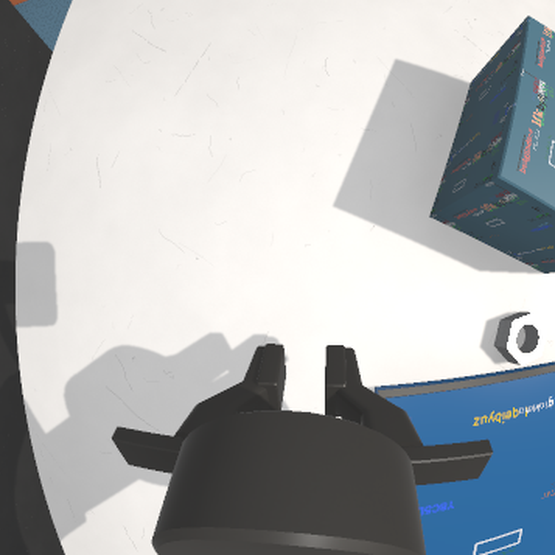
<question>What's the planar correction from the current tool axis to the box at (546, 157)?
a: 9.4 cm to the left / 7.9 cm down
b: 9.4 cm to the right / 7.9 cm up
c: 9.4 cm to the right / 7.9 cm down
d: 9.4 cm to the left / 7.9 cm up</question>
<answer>b</answer>
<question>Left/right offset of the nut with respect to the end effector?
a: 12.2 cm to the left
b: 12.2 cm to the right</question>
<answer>b</answer>
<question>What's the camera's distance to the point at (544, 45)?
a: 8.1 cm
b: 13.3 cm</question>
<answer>b</answer>
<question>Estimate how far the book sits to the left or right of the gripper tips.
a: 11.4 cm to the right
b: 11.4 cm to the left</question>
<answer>a</answer>
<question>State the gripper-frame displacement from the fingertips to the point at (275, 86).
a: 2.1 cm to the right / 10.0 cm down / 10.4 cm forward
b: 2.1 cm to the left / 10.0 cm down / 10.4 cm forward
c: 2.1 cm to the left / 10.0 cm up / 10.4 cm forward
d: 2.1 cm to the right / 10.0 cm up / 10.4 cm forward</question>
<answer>c</answer>
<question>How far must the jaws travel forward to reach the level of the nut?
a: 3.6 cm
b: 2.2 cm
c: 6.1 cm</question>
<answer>a</answer>
